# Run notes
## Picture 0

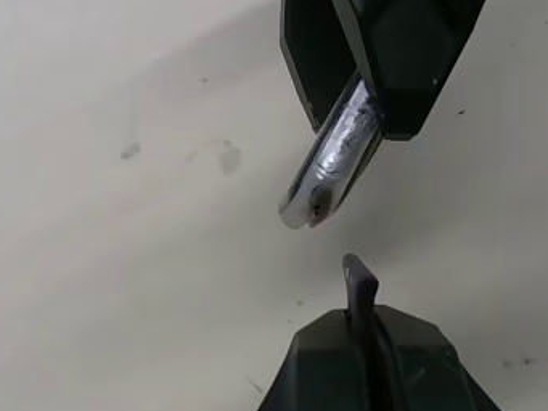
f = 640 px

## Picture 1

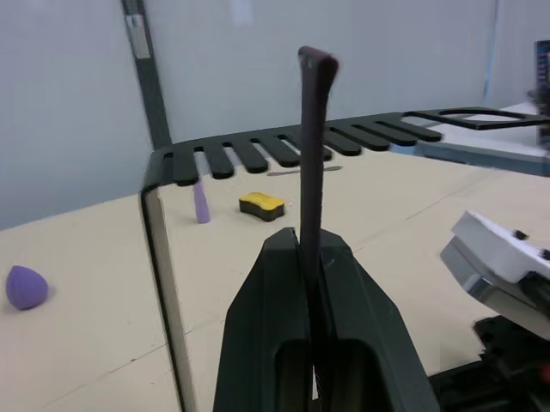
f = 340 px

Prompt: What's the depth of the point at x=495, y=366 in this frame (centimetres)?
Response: 16.3

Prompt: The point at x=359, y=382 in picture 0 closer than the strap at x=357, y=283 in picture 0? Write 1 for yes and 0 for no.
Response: 1

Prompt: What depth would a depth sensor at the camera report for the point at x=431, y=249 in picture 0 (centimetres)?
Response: 16.3

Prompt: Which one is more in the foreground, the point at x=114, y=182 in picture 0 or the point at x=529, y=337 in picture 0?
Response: point at x=529, y=337 in picture 0

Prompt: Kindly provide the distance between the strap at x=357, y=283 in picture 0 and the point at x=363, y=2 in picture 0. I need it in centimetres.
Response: 4.5

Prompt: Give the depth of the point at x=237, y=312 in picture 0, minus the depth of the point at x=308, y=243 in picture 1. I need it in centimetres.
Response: 11.4

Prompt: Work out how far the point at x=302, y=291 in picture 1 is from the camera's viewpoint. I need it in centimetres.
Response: 6.6

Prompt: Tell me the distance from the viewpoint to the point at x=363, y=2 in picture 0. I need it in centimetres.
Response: 10.3

